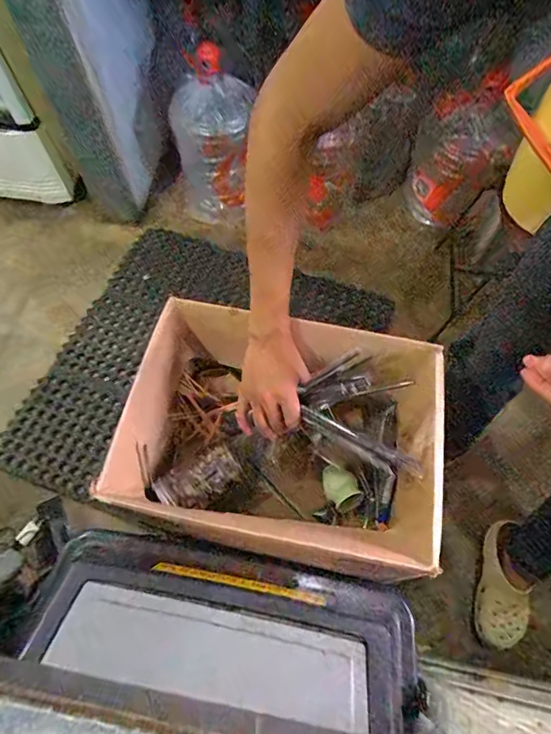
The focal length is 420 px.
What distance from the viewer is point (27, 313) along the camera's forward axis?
5.683ft

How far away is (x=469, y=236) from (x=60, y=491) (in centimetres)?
146.7

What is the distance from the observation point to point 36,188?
5.043ft

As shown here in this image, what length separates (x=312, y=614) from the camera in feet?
1.513

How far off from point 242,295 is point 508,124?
0.961 meters

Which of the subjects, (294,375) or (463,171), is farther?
(463,171)

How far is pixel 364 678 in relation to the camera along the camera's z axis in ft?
1.343

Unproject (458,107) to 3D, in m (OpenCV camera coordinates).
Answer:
(0.522, -0.741, 1.208)

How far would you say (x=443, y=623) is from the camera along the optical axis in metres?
1.025

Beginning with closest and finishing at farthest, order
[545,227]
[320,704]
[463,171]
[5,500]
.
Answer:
[320,704] → [545,227] → [5,500] → [463,171]

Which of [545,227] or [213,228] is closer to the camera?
[545,227]

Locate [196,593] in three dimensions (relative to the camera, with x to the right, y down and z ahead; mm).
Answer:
(-89, 254, 474)

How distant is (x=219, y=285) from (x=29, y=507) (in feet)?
2.965

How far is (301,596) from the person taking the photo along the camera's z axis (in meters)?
0.491

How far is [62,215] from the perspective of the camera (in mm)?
1534

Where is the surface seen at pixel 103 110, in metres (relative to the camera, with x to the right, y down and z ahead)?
(-0.460, -0.685, 1.131)

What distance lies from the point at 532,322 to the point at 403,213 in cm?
77.3

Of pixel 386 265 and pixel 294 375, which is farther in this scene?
pixel 386 265

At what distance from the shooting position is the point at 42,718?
17.5 cm

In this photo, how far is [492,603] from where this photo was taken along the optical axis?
3.333 feet

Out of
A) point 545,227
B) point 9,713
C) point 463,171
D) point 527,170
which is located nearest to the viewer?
point 9,713

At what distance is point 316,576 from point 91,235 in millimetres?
1511

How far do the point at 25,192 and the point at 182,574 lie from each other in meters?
1.591
